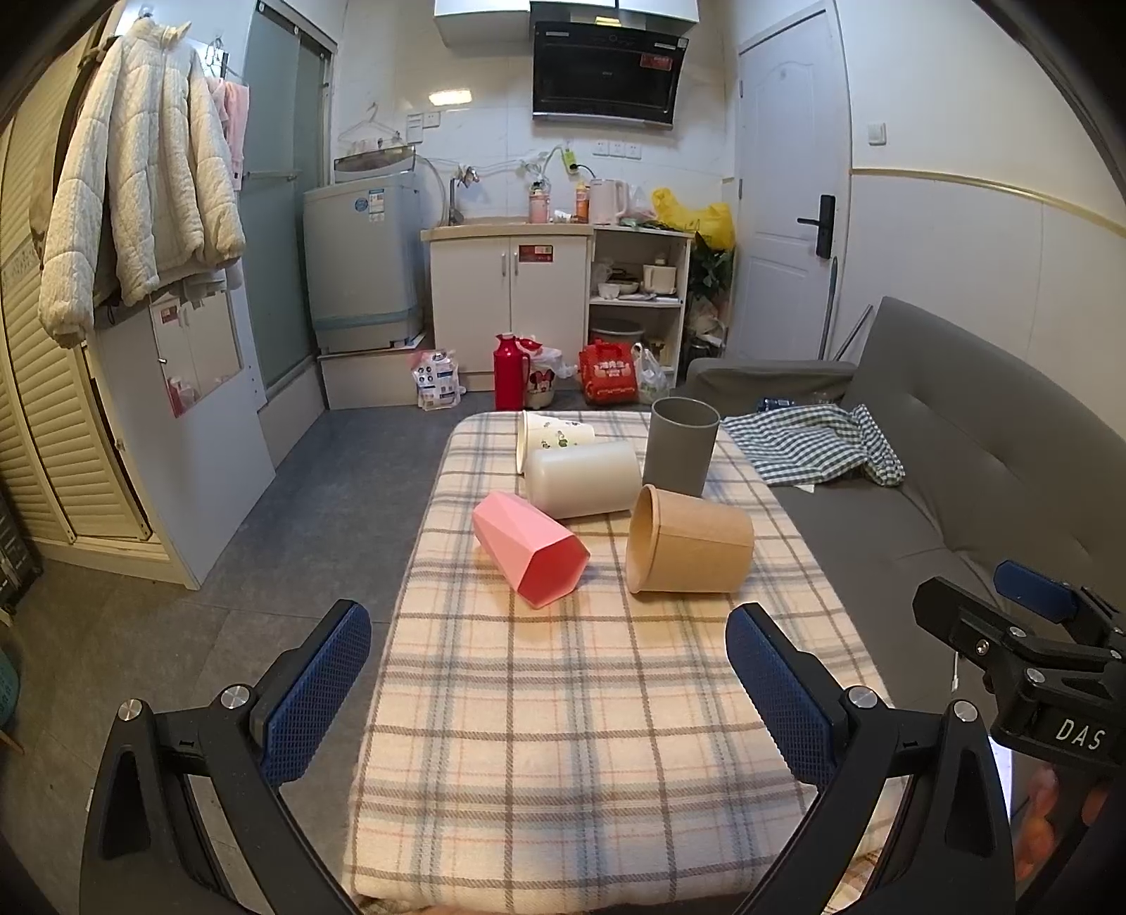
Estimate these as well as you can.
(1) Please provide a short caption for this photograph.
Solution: A two-jawed gripper faces several cups on a cloth-covered table in a small room with a kitchenette.
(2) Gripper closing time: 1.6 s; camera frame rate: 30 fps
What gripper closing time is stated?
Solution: 1.6 s
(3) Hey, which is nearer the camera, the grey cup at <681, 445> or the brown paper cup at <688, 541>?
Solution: the brown paper cup
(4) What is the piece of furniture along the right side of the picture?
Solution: A sofa
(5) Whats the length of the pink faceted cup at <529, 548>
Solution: 11.1 centimetres
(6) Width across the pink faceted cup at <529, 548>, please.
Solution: 5.8 centimetres
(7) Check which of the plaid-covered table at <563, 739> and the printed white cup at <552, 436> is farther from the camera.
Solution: the printed white cup
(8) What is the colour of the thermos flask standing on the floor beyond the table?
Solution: Red
